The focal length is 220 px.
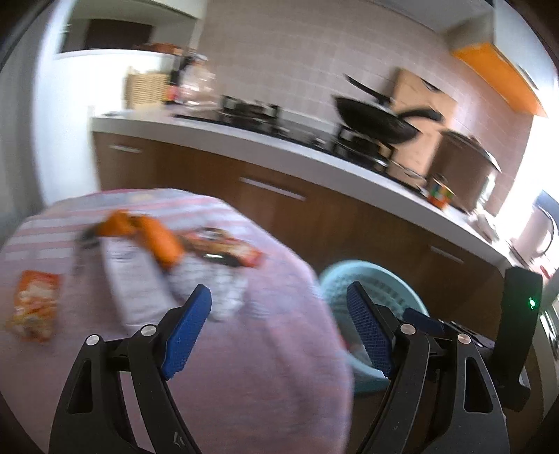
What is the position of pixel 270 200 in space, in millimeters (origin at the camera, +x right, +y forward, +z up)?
(-21, 496, 72)

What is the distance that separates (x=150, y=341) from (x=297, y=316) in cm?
21.6

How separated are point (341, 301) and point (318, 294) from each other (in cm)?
24.0

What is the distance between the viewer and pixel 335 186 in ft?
1.41

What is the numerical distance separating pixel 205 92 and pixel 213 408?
1110 millimetres

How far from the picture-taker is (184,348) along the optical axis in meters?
0.07

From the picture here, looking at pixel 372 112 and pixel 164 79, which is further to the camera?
pixel 164 79

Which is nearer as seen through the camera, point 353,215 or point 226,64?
point 353,215

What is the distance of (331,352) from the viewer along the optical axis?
226mm

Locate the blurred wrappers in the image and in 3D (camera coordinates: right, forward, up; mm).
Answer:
[224, 250], at (-66, 252, -23)

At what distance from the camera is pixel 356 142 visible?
623mm

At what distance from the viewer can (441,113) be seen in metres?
0.66

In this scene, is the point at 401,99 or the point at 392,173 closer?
the point at 392,173

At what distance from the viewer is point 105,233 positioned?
0.21 metres

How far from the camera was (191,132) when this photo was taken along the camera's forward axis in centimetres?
42.8

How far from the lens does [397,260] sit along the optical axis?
505 mm

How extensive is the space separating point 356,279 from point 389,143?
1.364 feet

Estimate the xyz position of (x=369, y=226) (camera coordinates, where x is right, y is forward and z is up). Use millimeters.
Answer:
(210, 474, 12)
